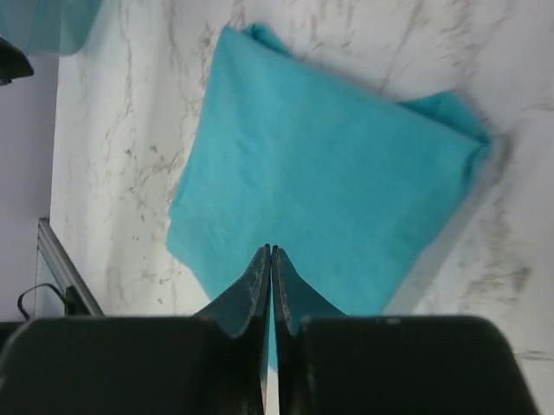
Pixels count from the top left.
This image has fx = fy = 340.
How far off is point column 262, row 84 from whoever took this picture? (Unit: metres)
0.242 metres from the camera.

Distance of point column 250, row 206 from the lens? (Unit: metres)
0.256 metres, roughly.

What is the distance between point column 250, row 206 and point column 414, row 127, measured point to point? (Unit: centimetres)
About 12.8 centimetres.

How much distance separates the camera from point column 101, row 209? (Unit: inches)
Approximately 19.9 inches.

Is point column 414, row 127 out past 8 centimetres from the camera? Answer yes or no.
Yes

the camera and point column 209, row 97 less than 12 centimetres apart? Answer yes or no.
No

